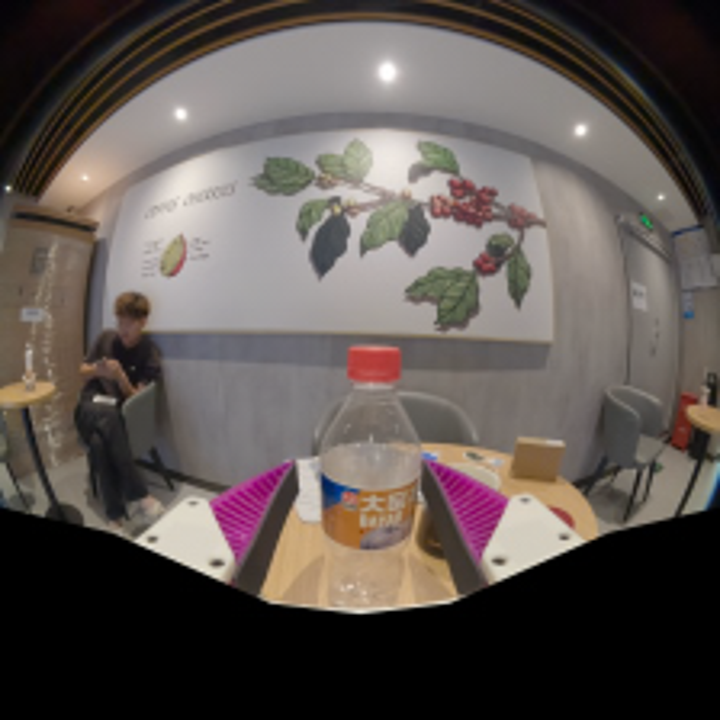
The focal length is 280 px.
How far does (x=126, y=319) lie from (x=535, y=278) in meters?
2.307

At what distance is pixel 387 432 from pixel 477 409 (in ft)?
4.534

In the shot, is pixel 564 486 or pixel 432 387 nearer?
pixel 564 486

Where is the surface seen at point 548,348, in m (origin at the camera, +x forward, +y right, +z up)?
(1.335, 1.062, 0.056)

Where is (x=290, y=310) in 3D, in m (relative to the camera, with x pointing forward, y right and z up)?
(1.331, -0.338, 0.236)

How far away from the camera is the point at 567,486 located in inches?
14.38

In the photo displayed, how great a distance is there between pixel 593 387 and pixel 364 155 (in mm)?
1972

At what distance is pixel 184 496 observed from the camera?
137.8 cm

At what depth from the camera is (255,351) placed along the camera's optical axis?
140.7 centimetres

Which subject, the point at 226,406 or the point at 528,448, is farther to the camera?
the point at 226,406

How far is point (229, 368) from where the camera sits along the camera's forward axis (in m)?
1.420

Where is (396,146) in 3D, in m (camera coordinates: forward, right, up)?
(1.228, 0.205, 1.188)

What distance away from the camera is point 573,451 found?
1.389 metres

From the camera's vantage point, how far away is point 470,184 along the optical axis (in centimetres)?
123.3

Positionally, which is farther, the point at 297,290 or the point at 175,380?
the point at 175,380

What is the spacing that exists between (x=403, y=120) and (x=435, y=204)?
662mm

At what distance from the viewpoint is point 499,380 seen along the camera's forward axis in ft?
4.446

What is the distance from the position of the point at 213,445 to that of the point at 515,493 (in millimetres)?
1612

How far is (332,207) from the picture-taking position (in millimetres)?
1274

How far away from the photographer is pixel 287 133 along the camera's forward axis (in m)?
1.243

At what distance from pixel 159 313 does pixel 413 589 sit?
1.789 meters

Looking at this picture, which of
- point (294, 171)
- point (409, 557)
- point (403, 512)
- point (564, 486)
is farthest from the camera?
point (294, 171)

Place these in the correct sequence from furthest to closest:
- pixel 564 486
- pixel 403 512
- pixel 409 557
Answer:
pixel 564 486 > pixel 409 557 > pixel 403 512
